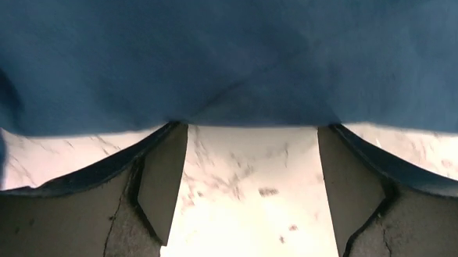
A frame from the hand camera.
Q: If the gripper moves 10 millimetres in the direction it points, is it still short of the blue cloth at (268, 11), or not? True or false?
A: true
